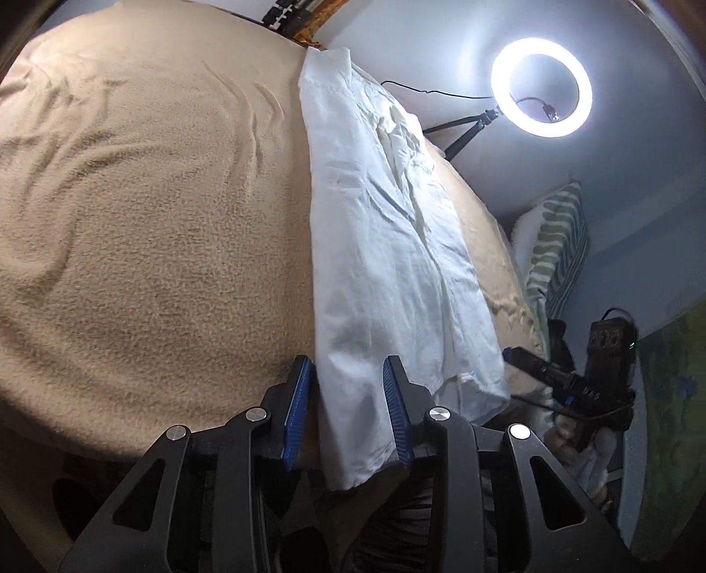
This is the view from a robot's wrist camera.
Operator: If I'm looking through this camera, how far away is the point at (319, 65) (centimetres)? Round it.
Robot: about 27 cm
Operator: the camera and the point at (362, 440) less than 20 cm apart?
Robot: yes
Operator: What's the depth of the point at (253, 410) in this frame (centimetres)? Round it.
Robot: about 8 cm
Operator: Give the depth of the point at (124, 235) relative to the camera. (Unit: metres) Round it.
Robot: about 0.08 m
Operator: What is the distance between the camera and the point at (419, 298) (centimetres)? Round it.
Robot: about 19 cm
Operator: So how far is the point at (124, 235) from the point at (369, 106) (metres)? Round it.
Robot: about 0.36 m
